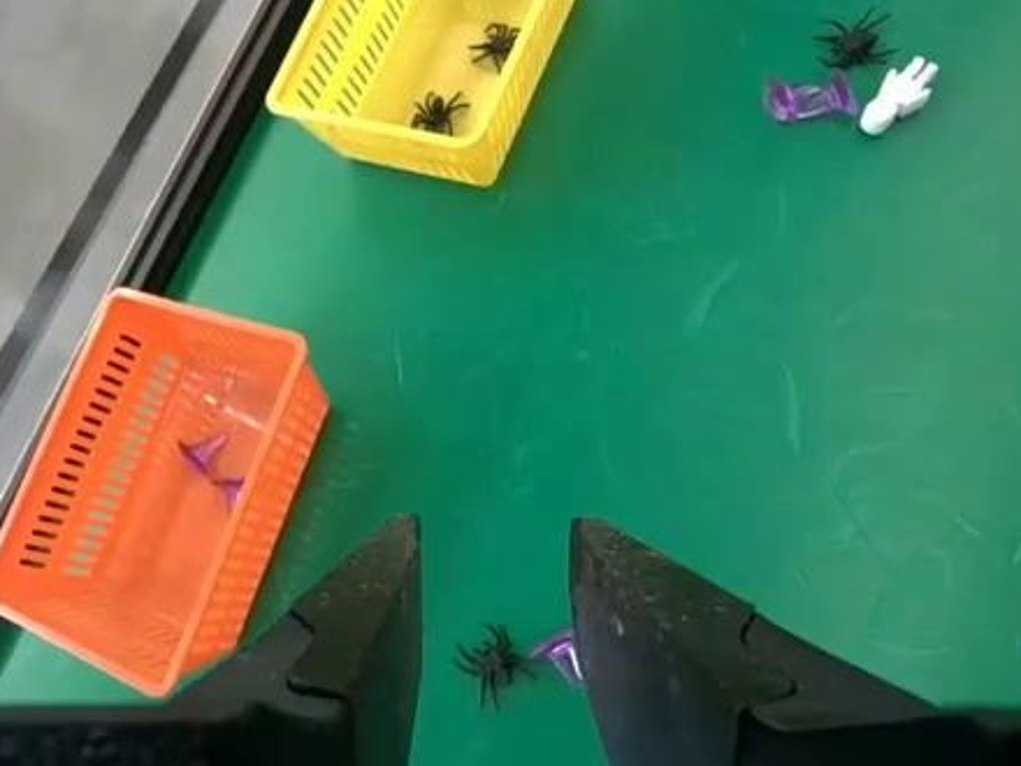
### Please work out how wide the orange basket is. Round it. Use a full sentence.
Measured across, the orange basket comes to 0.11 m.

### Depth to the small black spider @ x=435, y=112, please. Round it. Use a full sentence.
The distance between the lens and the small black spider @ x=435, y=112 is 0.38 m.

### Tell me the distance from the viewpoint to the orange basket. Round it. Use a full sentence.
In this image, the depth of the orange basket is roughly 0.37 m.

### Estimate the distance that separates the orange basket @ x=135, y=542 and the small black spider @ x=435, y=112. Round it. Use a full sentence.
The real-world distance between the orange basket @ x=135, y=542 and the small black spider @ x=435, y=112 is approximately 0.26 m.

